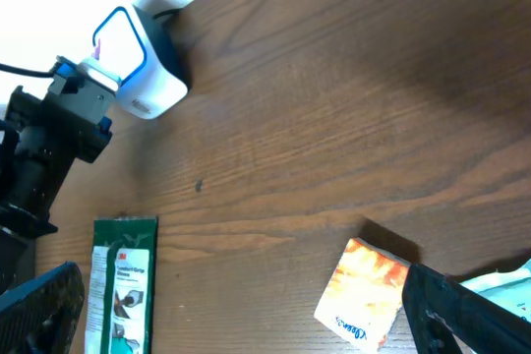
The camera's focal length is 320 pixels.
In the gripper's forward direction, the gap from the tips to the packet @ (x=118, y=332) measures 21.5 cm.
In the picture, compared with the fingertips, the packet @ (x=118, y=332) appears lower.
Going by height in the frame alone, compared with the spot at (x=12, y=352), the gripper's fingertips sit higher.
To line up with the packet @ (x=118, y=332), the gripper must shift left.
